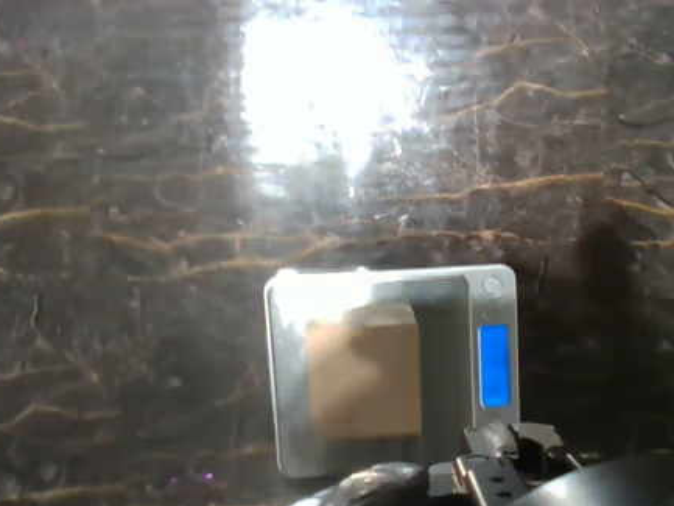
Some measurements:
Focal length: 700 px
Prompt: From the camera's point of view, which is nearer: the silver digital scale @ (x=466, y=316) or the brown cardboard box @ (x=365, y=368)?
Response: The brown cardboard box

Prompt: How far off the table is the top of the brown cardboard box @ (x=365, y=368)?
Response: Roughly 7.1 cm

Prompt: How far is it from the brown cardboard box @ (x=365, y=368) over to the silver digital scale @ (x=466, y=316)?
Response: Roughly 8.2 cm

